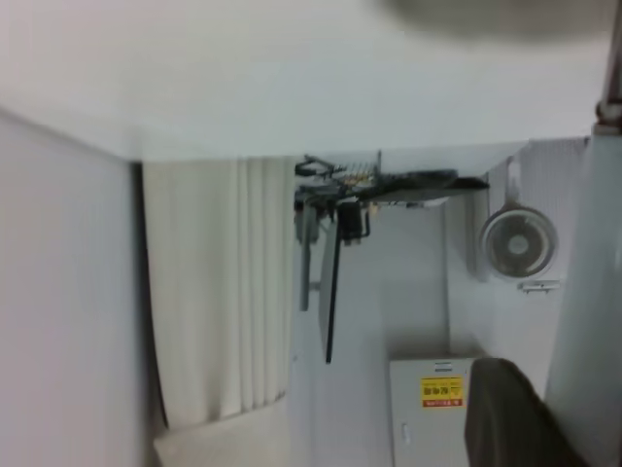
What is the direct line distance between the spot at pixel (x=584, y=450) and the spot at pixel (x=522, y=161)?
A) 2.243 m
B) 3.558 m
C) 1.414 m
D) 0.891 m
A)
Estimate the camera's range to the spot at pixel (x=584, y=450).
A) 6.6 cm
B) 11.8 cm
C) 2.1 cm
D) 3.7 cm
B)
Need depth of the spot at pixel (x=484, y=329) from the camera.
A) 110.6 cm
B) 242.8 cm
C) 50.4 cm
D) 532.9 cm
B)
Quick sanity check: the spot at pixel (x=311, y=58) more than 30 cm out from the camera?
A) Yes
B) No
A)
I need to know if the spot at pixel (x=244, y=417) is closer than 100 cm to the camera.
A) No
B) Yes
B)
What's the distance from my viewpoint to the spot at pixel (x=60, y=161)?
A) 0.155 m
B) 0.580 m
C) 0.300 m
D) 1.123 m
B)
